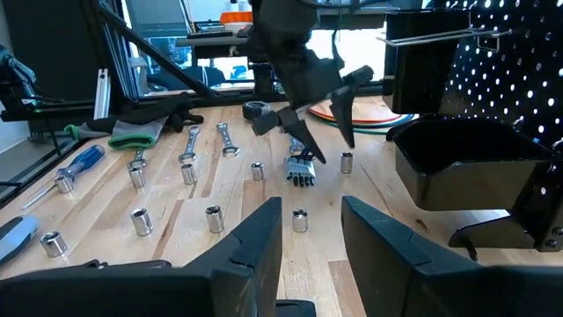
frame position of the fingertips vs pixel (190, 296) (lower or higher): Higher
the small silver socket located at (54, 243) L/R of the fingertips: Left
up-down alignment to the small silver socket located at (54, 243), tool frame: Down 127 mm
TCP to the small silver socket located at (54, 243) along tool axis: 146 mm
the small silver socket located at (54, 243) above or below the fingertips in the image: Below
